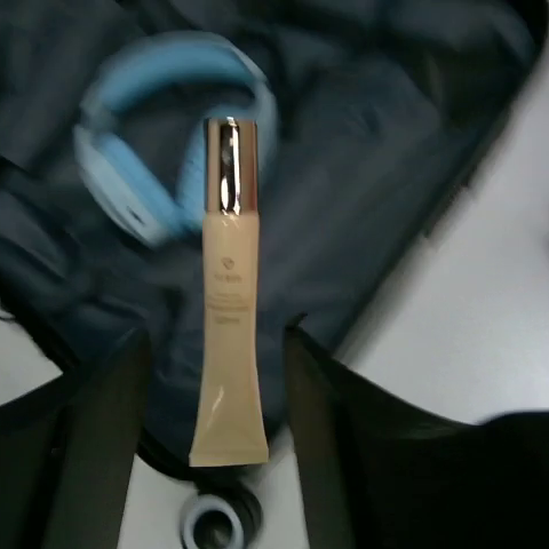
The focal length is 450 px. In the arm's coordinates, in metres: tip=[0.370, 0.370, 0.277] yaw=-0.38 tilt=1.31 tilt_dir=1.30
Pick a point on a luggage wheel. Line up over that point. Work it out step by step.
Luggage wheel: pixel (223, 519)
Where the gripper would land: (341, 415)
Gap right in the picture ≈ -0.086 m
Gap up in the picture ≈ -0.072 m
Picture right, in the arm's axes = (cos(yaw), sin(yaw)) = (cos(-0.38), sin(-0.38)) = (0.929, -0.371)
Picture up, in the arm's axes = (-sin(yaw), cos(yaw)) = (0.371, 0.929)
Move = gap right * picture right + gap up * picture up = -0.086 * (0.929, -0.371) + (-0.072) * (0.371, 0.929) = (-0.107, -0.035) m
Goal = tip + move = (0.370, 0.370) + (-0.107, -0.035) = (0.263, 0.335) m
Length of the move = sqrt((-0.107)^2 + (-0.035)^2) = 0.113 m
Lined up already (within 0.02 m)? 0.113 >= 0.02, so no
